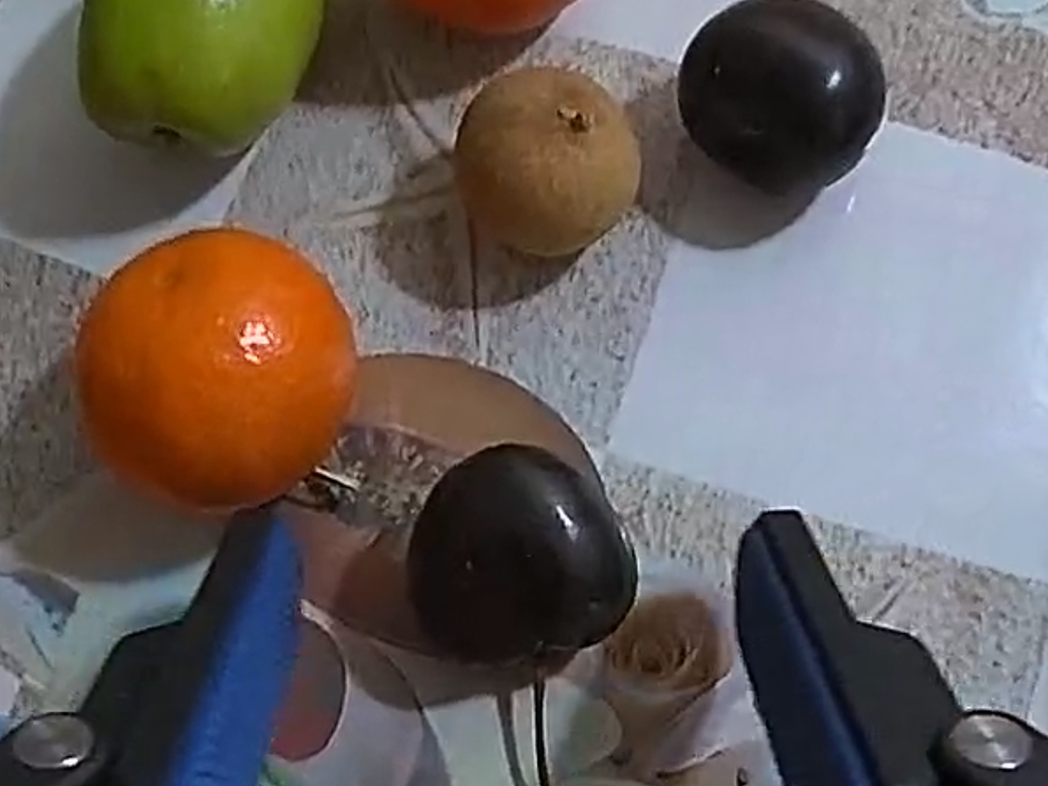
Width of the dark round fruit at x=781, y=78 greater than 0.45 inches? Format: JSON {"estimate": true}
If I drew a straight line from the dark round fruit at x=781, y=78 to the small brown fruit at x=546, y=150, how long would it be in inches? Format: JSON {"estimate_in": 1.3}
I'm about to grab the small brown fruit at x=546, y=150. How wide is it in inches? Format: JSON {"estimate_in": 1.0}
